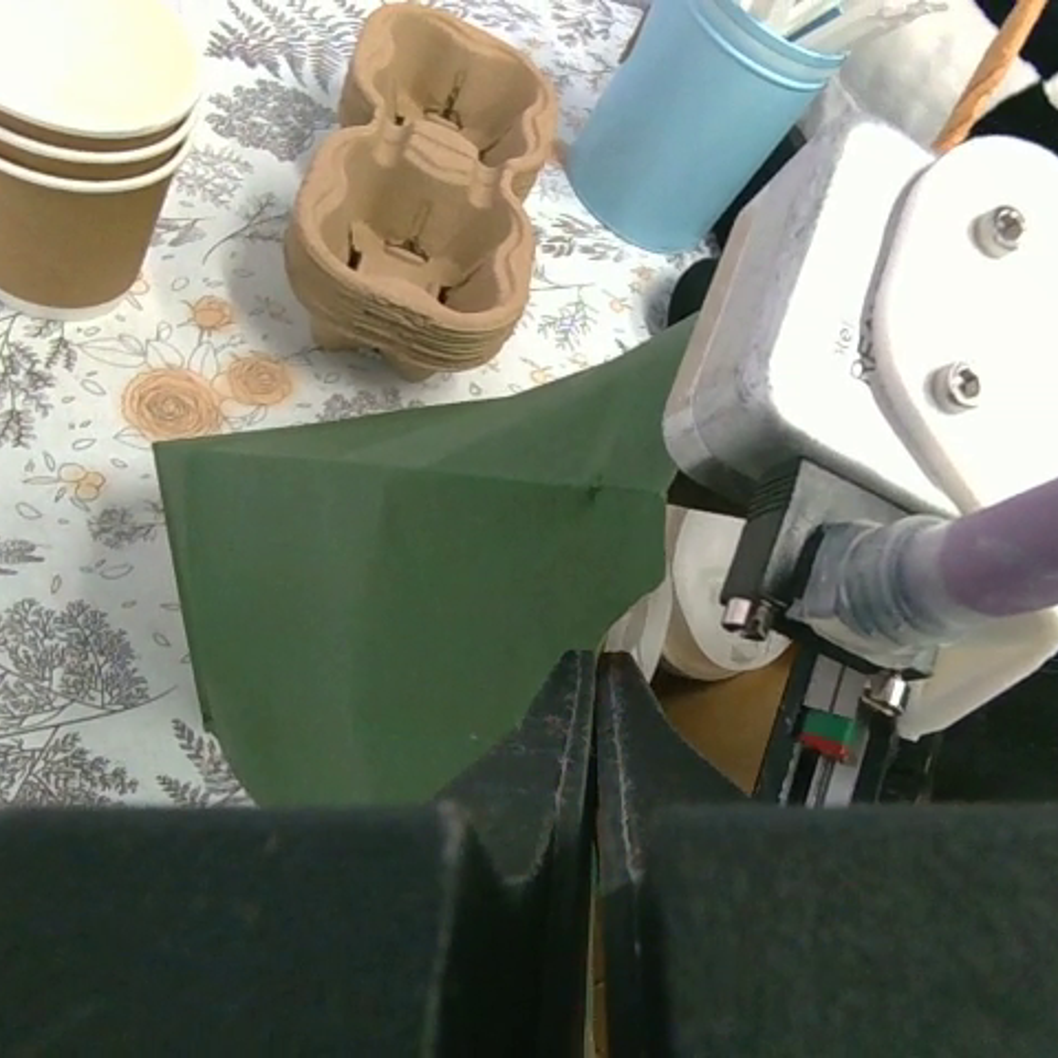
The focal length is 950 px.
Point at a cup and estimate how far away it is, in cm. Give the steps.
Position in the image: (710, 89)
Endpoints: (611, 78), (759, 162)
Size in the image = sqrt((759 - 611)^2 + (162 - 78)^2) = 170 px
Physical size ≈ 10.0 cm
Distance from the camera = focal length * physical size / size in the image = 950 * 10.0 / 170 = 55.9 cm
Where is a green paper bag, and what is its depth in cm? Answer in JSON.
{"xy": [413, 549], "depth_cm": 18.8}
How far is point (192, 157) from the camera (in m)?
0.47
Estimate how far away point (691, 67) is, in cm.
51.7
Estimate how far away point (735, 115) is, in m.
0.53
